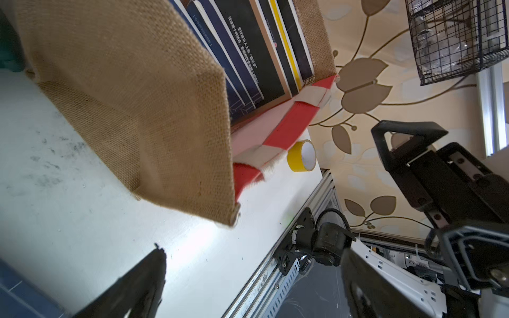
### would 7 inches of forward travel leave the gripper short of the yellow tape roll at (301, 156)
yes

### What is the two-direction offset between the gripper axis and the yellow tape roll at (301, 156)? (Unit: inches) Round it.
It's 5 inches to the right and 5 inches down in the gripper's frame.

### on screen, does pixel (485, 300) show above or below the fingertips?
In the frame, pixel (485, 300) is below the fingertips.

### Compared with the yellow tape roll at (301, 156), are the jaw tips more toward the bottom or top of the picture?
The jaw tips are closer to the bottom edge than the yellow tape roll at (301, 156).

